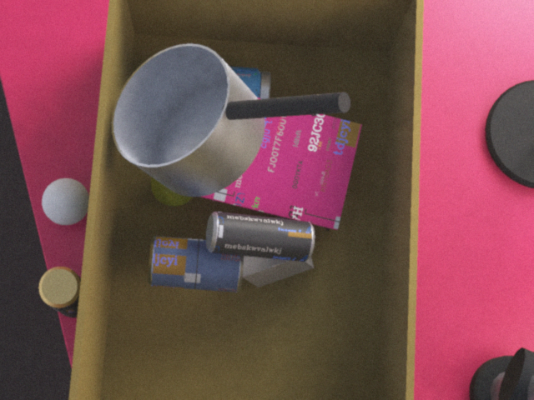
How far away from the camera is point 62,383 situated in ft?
6.573

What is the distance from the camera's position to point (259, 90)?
136.9 centimetres

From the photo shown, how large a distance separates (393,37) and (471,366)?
48.1 centimetres

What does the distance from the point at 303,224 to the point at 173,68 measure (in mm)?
262

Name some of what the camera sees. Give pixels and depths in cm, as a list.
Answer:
- can (259, 237): 125.1 cm

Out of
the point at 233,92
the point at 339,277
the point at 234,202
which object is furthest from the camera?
the point at 339,277

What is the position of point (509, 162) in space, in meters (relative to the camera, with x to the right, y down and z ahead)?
(0.352, -0.055, 1.434)

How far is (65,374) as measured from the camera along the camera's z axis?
2008 mm

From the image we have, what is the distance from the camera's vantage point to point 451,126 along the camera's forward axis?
1461mm

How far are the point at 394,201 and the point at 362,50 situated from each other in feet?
0.877

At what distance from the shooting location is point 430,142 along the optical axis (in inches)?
57.25

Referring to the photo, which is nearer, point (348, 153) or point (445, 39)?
point (348, 153)

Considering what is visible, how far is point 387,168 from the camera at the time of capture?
1.420m

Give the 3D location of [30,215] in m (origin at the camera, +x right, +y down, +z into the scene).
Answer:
(-0.498, 0.033, 2.076)

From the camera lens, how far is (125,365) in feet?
4.468

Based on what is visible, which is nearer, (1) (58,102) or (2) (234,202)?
(2) (234,202)

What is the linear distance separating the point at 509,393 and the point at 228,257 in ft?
1.275

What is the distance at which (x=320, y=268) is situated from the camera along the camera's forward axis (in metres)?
1.403
